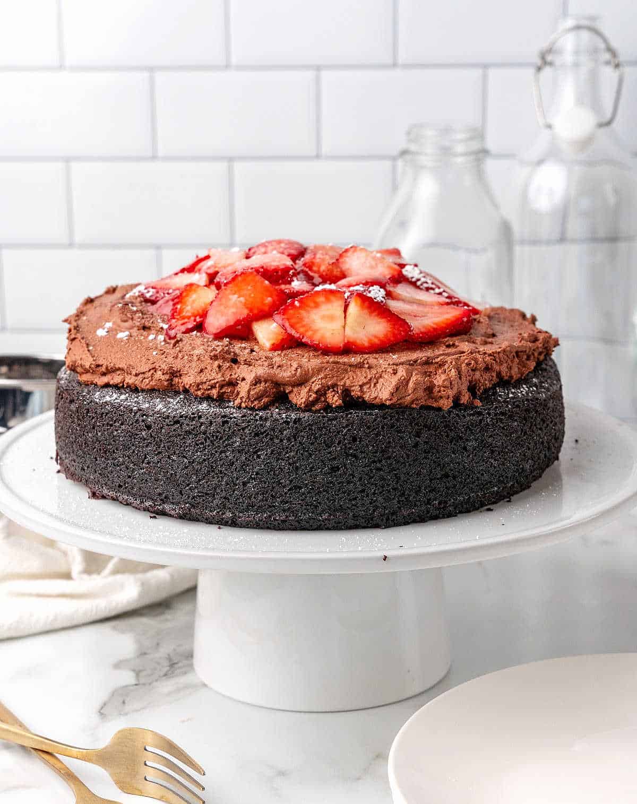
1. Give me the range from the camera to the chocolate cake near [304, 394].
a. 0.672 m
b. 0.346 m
a
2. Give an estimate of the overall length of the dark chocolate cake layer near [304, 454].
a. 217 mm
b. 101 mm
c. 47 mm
a
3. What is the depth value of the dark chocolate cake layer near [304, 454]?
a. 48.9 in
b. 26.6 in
b
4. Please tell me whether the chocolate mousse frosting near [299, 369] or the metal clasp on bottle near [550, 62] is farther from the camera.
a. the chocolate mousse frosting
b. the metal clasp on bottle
b
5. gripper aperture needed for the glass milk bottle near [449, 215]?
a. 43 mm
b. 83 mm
b
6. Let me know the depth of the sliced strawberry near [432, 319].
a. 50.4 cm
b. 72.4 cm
b
